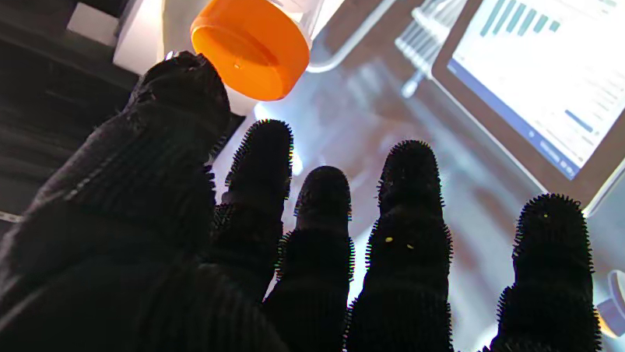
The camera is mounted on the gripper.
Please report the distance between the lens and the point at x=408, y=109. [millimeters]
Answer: 840
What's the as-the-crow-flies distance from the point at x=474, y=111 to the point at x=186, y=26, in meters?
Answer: 1.301
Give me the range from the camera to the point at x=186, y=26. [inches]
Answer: 65.0
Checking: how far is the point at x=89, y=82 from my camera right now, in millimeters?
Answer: 2930
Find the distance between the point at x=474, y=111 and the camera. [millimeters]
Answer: 736
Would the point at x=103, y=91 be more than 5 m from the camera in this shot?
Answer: no
